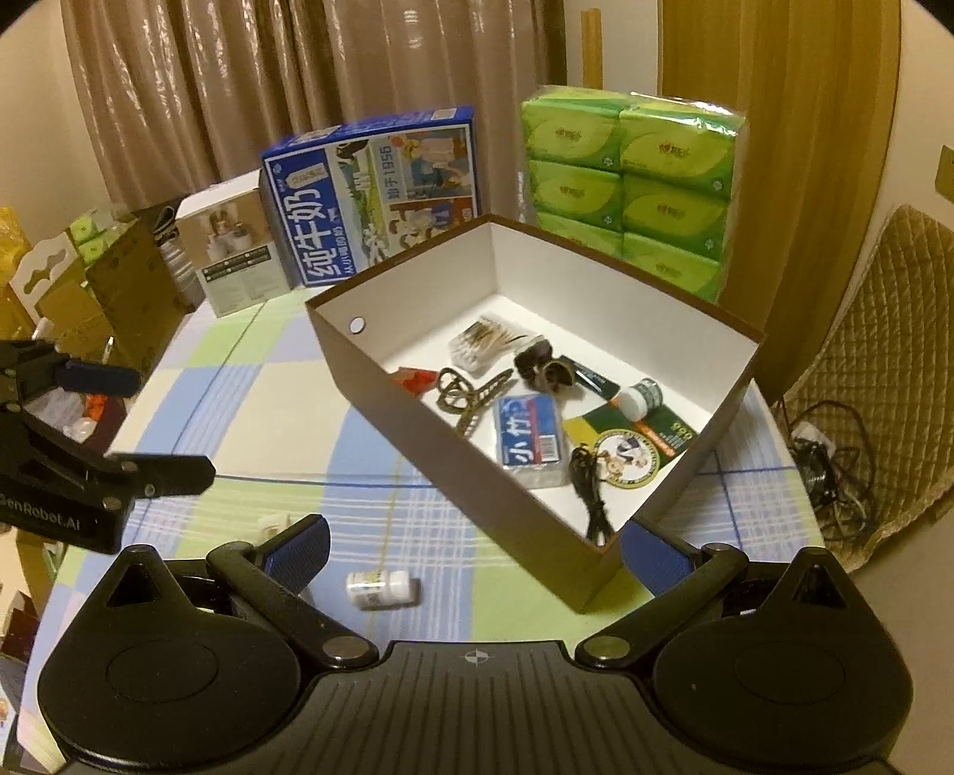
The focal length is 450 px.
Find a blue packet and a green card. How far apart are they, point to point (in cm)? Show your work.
Blue packet: pixel (530, 438), depth ≈ 37.4 cm
Green card: pixel (673, 428), depth ≈ 40.0 cm
Gap across the image ≈ 14.5 cm
Depth gap = 40.0 - 37.4 = 2.6 cm
Straight-line distance = √(gap across the image² + depth gap²) = √(14.5² + 2.6²) = 14.7 cm
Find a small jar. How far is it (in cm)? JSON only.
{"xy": [638, 396], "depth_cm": 39.4}
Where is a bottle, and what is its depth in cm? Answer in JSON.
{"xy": [380, 588], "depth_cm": 30.3}
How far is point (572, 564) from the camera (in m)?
0.246
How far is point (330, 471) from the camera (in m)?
0.412
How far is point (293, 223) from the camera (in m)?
0.555
